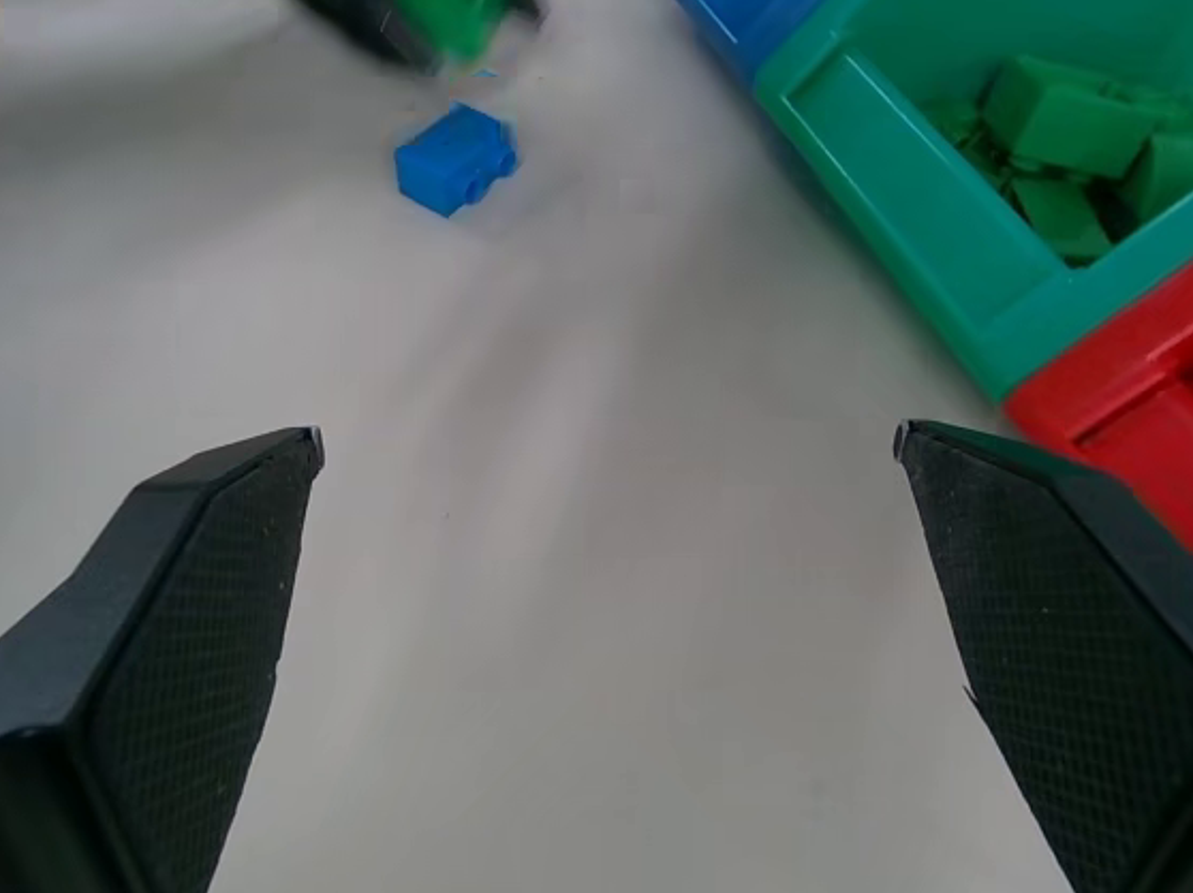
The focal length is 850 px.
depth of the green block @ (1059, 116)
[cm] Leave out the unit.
24
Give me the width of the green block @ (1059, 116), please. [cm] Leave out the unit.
3
